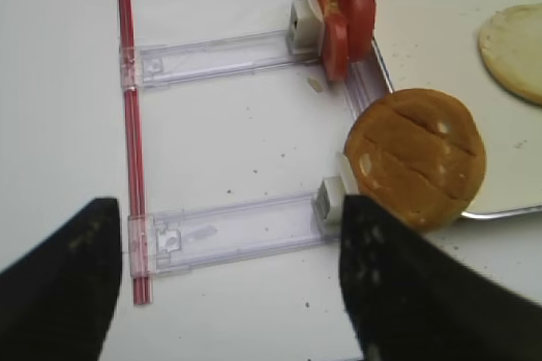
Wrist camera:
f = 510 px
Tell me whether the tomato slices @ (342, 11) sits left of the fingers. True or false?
false
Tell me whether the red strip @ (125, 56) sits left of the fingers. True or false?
true
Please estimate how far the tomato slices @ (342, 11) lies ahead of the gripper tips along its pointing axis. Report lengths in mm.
239 millimetres in the pointing direction.
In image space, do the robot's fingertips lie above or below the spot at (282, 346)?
The robot's fingertips appear above the spot at (282, 346) in the image.
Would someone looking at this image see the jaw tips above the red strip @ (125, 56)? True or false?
False.
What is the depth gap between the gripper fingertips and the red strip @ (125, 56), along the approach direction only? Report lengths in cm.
That'd be 28.9 centimetres.
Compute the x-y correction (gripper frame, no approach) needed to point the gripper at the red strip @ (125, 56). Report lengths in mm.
Move the gripper 79 millimetres left and 34 millimetres down.
